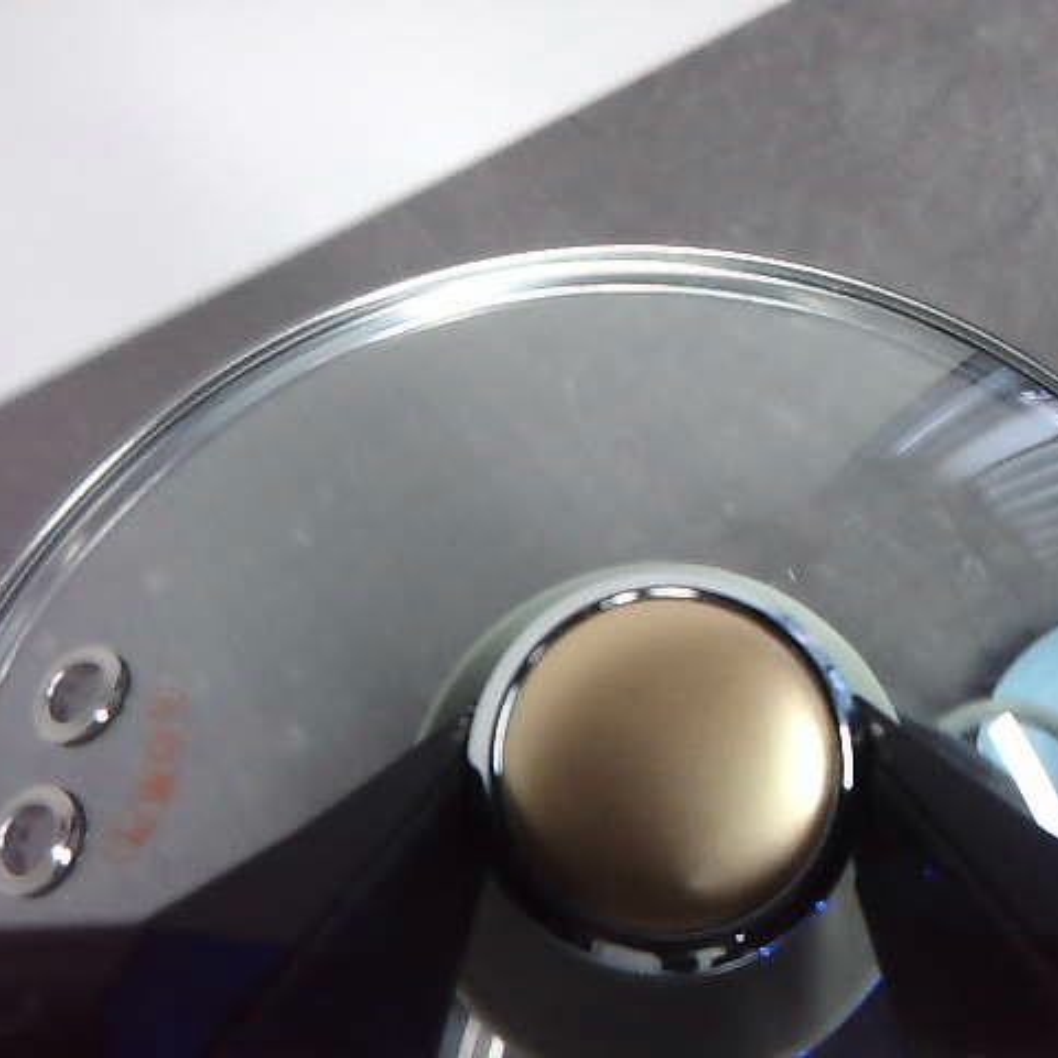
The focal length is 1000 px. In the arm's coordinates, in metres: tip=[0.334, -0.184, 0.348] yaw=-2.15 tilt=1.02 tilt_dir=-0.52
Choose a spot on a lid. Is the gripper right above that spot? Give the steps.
Lid: at (609, 664)
Going straight down, the gripper lands at: (666, 732)
Gap right in the picture ≈ -0.003 m
Gap up in the picture ≈ -0.007 m (measured in the arm's xy plane; from this camera angle, the point appears above the landing spot)
Picture right, in the arm's axes = (cos(yaw), sin(yaw)) = (cos(-2.15), sin(-2.15)) = (-0.547, -0.837)
Picture up, in the arm's axes = (-sin(yaw), cos(yaw)) = (0.837, -0.547)
Move = gap right * picture right + gap up * picture up = -0.003 * (-0.547, -0.837) + (-0.007) * (0.837, -0.547) = (-0.004, 0.006) m
New position = tip + move = (0.334, -0.184) + (-0.004, 0.006) = (0.330, -0.178) m
Length of the move = sqrt((-0.004)^2 + 0.006^2) = 0.007 m
Lined up (within 0.02 m)? 0.007 < 0.02, so yes
